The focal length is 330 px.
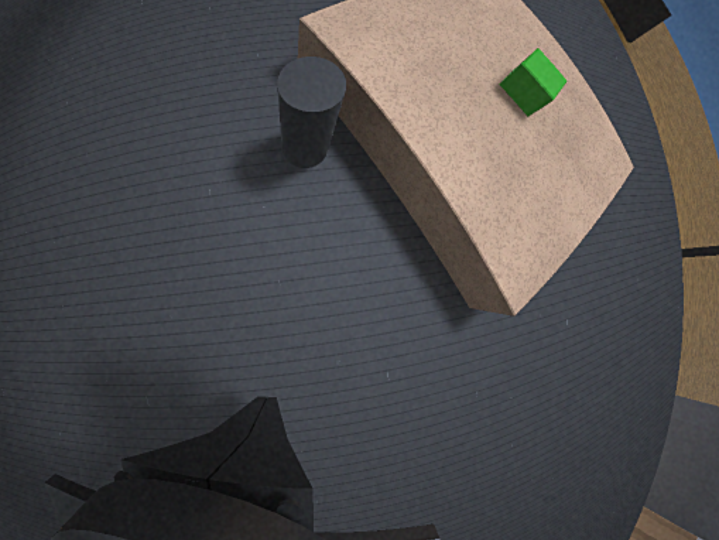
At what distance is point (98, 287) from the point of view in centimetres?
16.5

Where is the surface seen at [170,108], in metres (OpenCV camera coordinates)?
(-0.126, -0.110, 0.175)

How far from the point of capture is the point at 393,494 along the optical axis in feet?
0.671

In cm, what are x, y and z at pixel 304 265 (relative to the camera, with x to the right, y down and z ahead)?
(-3.3, -0.3, 19.3)

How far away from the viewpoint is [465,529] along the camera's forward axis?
219 millimetres

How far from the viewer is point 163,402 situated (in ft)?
0.569

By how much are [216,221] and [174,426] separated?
14.0cm

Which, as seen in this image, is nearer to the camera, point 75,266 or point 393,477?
point 75,266

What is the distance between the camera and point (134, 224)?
17.1 cm

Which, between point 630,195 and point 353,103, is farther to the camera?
point 630,195

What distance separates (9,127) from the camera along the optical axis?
5.50 inches

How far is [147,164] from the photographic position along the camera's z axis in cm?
17.2

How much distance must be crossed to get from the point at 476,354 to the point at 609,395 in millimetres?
194

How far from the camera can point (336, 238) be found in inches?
7.76

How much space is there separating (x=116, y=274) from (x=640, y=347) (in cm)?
48.8

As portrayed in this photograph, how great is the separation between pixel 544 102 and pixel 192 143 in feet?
0.714

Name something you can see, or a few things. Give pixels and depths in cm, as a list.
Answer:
- box [469, 132]: 16.0 cm
- cylinder [308, 108]: 11.9 cm
- block [533, 82]: 14.5 cm
